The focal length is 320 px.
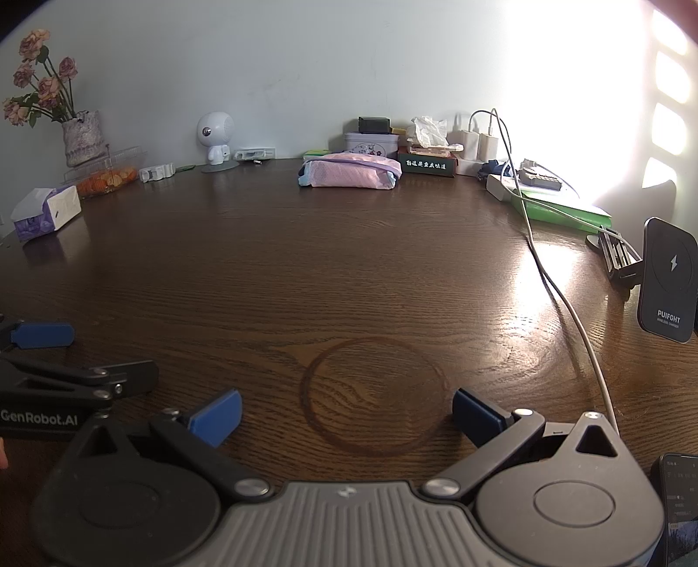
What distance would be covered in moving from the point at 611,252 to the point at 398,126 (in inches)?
19.10

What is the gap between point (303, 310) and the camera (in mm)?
220

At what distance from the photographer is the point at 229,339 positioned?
0.195 m

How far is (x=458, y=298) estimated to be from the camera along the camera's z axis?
23.2 cm

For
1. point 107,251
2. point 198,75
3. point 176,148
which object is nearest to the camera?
point 107,251

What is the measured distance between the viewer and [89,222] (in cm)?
42.2

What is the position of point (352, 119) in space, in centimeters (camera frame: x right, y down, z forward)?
(0.7, -40.7, 59.1)

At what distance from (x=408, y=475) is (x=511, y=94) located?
0.693 m

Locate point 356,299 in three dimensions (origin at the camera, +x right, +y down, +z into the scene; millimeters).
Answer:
(5, -10, 229)

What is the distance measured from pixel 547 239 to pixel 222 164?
621 millimetres

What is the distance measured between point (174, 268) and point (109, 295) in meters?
0.069

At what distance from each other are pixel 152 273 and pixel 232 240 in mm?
89

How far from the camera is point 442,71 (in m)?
0.490

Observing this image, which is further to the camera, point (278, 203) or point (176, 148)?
point (176, 148)

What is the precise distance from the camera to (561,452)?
0.205 feet

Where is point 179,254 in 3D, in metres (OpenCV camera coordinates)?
(-0.172, -0.061, 0.294)

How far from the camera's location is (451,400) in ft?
0.526

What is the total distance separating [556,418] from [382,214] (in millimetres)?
289

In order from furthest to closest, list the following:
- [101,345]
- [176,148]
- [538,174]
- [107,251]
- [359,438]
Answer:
[176,148], [538,174], [107,251], [101,345], [359,438]

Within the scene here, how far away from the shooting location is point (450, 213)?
1.225 feet

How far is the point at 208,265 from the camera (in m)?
0.272

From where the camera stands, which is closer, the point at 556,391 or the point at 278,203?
the point at 556,391

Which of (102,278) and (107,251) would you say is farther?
(107,251)
